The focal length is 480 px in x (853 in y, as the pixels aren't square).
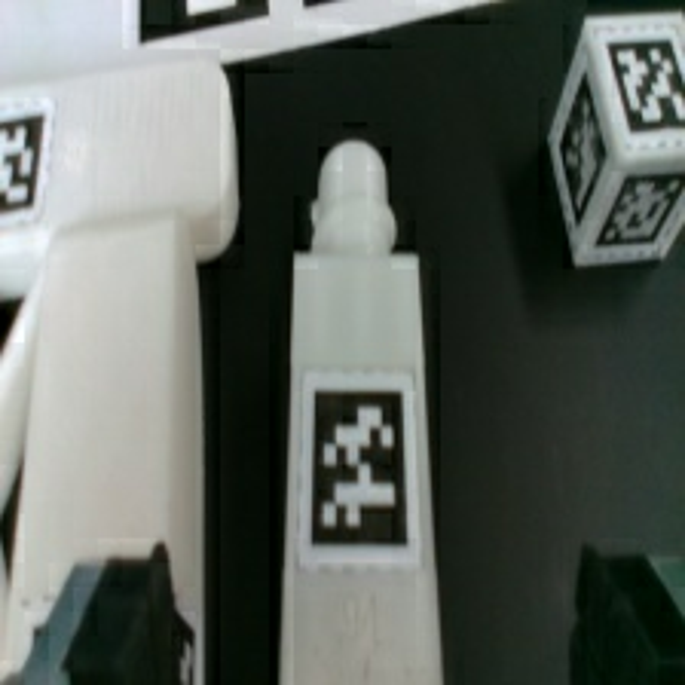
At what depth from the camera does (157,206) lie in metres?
0.13

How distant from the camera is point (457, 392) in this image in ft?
0.46

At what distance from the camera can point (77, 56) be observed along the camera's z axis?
6.90 inches

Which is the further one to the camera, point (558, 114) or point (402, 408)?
point (558, 114)

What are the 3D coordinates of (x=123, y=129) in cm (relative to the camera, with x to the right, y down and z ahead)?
(-6.4, -3.3, 13.9)

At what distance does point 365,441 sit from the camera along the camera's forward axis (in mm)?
103

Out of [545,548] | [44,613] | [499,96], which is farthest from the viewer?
[499,96]

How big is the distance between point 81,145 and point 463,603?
0.415 feet

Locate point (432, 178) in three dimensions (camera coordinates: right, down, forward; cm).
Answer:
(2.9, -3.0, 16.3)

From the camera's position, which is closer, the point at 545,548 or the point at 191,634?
the point at 191,634

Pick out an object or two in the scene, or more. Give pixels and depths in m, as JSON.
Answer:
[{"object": "round peg", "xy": [356, 191], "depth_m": 0.128}, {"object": "bar", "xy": [362, 368], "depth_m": 0.108}, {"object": "small cube", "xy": [628, 139], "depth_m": 0.130}, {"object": "black-and-white square tag", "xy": [362, 466], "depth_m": 0.101}]

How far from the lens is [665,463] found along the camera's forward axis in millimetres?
137

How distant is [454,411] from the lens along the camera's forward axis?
14.0 cm

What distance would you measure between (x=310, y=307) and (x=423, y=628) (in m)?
0.05

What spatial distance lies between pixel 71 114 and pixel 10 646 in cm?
8.6

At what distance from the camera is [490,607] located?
125 mm

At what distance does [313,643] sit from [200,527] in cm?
4.5

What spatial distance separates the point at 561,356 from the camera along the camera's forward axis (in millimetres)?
145
